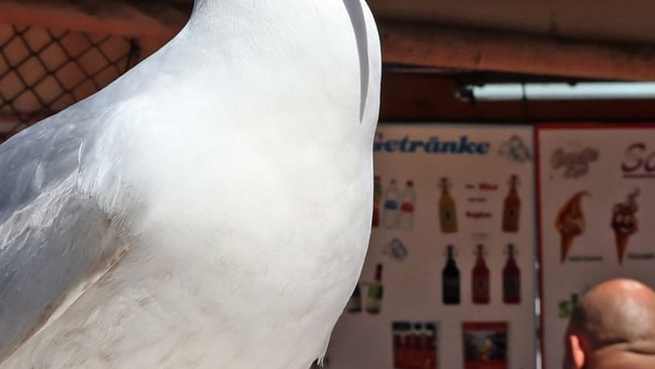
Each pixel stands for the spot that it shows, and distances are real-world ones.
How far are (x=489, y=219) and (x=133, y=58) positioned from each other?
4.27 feet

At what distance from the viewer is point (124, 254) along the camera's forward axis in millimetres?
1524

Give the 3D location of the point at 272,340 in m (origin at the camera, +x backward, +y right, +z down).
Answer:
(-1.53, -0.06, 0.16)

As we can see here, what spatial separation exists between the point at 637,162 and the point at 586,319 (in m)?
1.75

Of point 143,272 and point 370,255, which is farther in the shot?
point 370,255

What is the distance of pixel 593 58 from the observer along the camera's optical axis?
3.50 metres

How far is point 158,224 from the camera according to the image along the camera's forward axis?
149cm

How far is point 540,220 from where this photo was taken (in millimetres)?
4505

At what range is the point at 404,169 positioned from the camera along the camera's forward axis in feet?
14.6

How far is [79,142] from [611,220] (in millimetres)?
3107

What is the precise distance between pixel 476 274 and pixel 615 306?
161cm

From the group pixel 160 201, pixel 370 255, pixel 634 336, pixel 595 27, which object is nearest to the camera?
pixel 160 201

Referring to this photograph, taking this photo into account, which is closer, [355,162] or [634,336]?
[355,162]

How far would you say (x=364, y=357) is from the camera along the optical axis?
14.5 ft

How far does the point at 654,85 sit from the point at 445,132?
0.63m

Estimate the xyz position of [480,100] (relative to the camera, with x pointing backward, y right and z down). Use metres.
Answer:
(-4.72, 0.47, -0.26)

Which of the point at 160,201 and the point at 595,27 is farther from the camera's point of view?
the point at 595,27

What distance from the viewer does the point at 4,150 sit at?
177 cm

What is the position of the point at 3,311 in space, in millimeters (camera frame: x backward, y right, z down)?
(-1611, -348, 136)

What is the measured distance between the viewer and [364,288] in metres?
4.43

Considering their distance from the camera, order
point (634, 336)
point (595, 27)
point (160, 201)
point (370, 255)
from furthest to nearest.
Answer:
point (370, 255)
point (595, 27)
point (634, 336)
point (160, 201)

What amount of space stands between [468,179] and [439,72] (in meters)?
0.36

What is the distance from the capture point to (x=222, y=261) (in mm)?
1467
